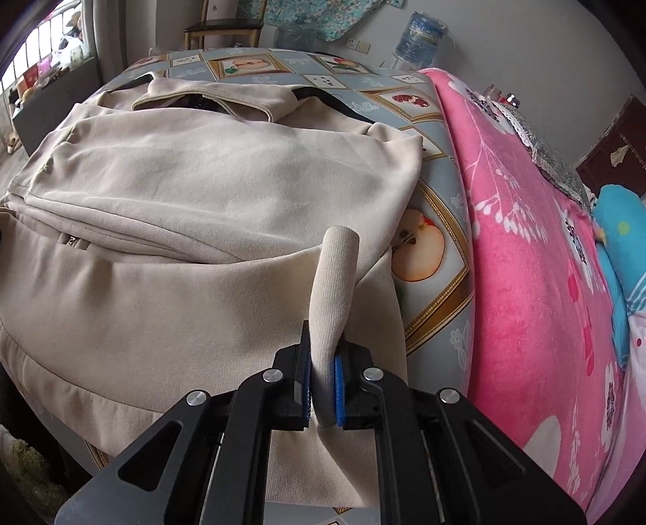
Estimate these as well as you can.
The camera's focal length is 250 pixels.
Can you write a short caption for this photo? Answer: Gripper pinching a beige garment on a table
Quick one: depth of pixel <376, 325> (m)? Number only. Answer: 0.139
Which is closer to the camera if you compare the point located at <334, 274> and the pink floral blanket located at <524, 242>? Answer: point located at <334, 274>
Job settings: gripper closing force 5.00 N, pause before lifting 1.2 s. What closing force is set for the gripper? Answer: 5.00 N
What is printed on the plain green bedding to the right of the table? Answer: The bedding to the right of the table isn't plain green; it's pink with a floral pattern.
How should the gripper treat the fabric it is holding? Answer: Keep a gentle but firm pinch and move slowly, so the cloth doesn't slip or stretch.
